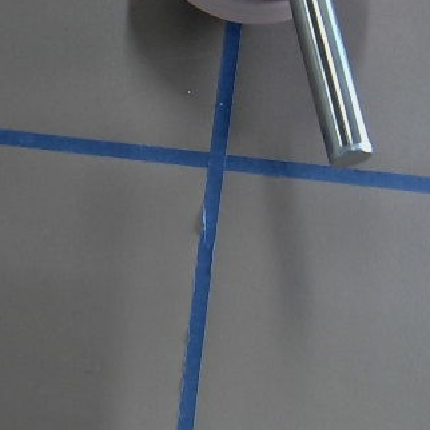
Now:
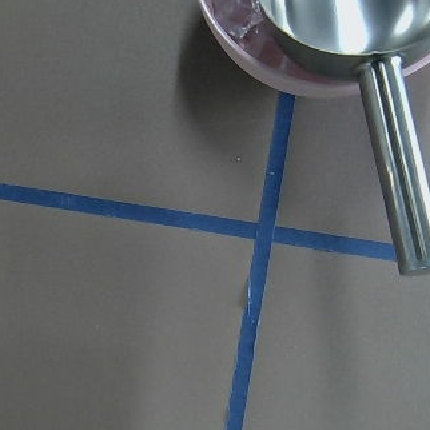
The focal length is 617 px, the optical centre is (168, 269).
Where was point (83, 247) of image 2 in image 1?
[43, 183]
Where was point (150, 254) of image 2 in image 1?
[107, 186]
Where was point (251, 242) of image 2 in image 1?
[204, 171]
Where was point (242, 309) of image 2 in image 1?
[198, 235]
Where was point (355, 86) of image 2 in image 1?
out of view
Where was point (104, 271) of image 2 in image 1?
[64, 205]
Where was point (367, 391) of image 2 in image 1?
[321, 308]
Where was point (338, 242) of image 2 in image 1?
[287, 167]
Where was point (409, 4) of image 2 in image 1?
out of view
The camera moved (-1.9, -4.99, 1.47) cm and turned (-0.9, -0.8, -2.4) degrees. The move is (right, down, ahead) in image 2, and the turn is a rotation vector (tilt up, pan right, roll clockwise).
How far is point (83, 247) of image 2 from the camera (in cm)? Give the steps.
In image 1: (43, 183)
Lens distortion: small
With the camera's turn undone = (43, 183) rotated by (0.9, 0.8, 2.4) degrees = (56, 168)
Parallax in y = 168 - 247 = -79 px
Pixels from centre = 168 - 269 = -101 px
Depth = (focal length * move down - pixels from centre * move ahead) / parallax = (617 * (-4.99) - (-101) * 1.47) / (-79) = (-3078.83 - (-148.47)) / (-79) = -2930.36 / (-79) = 37.1 cm
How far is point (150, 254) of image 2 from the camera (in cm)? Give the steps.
In image 1: (107, 186)
Lens distortion: small
With the camera's turn undone = (107, 186) rotated by (0.9, 0.8, 2.4) degrees = (119, 174)
Parallax in y = 174 - 254 = -80 px
Pixels from centre = 174 - 269 = -95 px
Depth = (focal length * move down - pixels from centre * move ahead) / parallax = (617 * (-4.99) - (-95) * 1.47) / (-80) = (-3078.83 - (-139.65)) / (-80) = -2939.18 / (-80) = 36.7 cm
